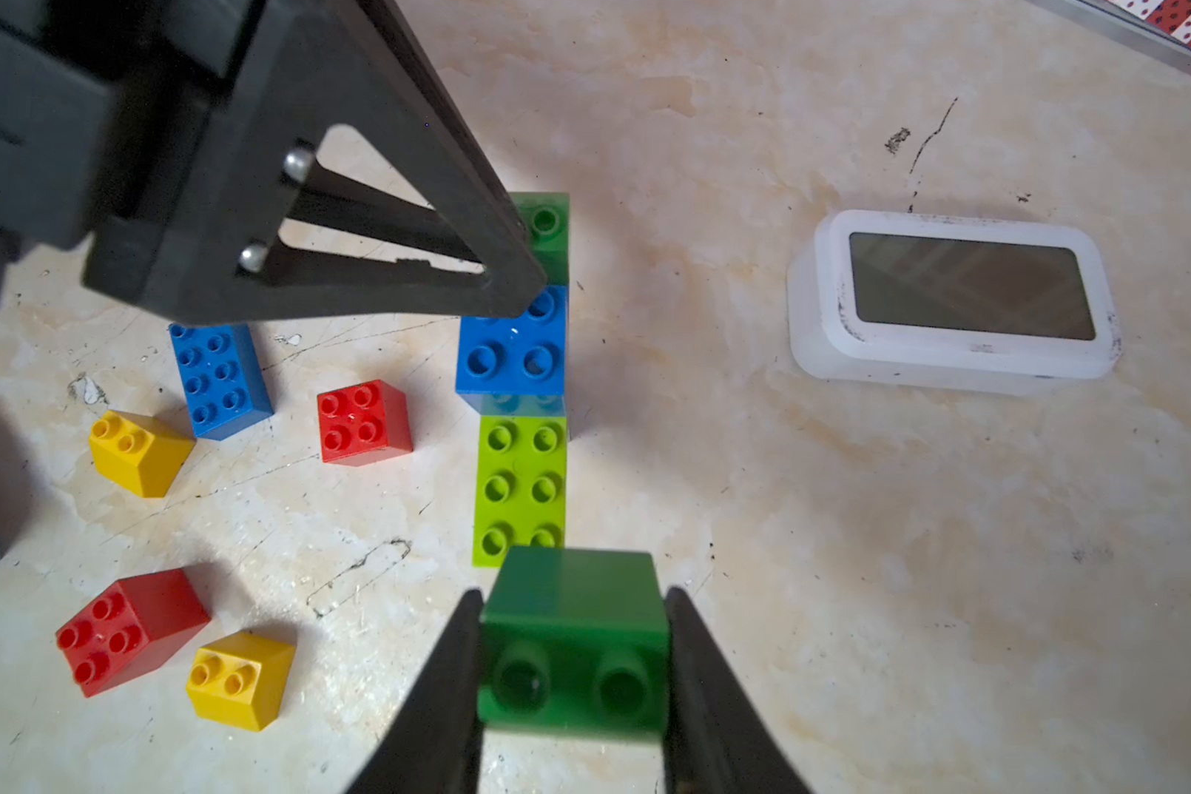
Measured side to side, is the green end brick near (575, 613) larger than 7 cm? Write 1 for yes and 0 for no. 0
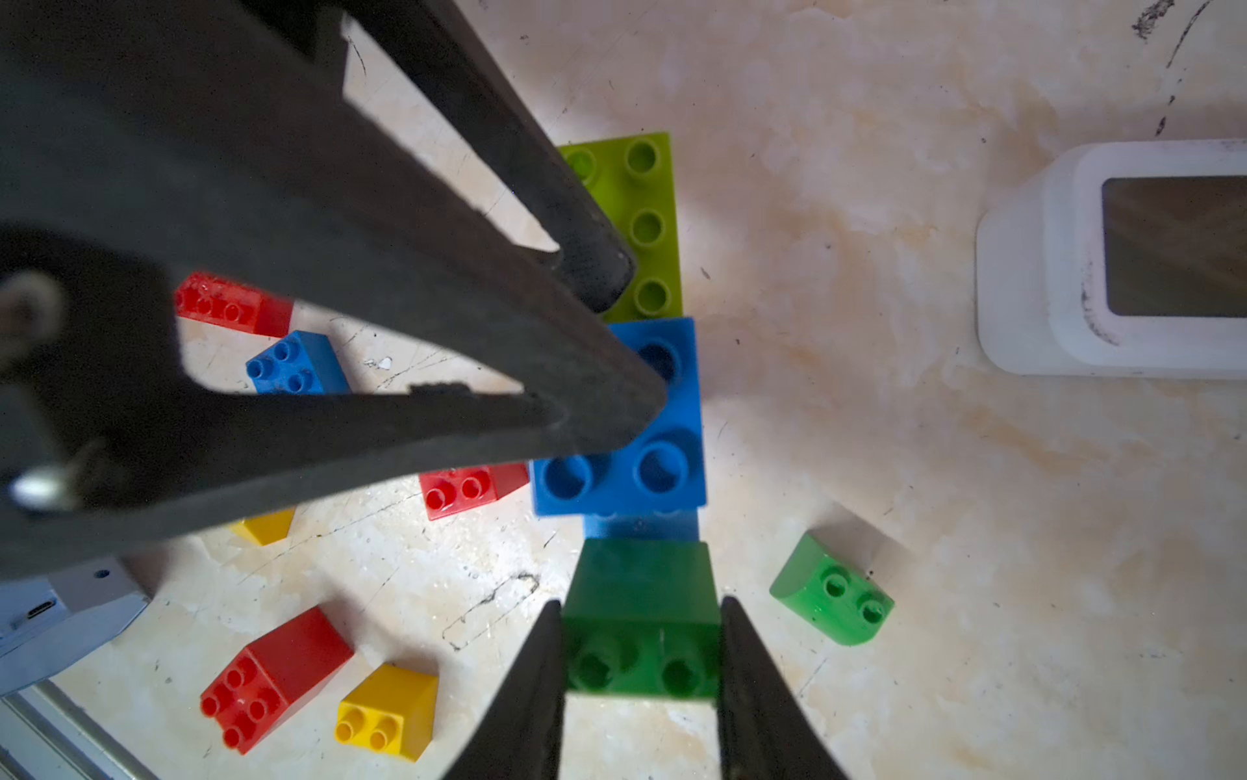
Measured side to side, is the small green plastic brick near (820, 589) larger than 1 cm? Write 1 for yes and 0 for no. 1
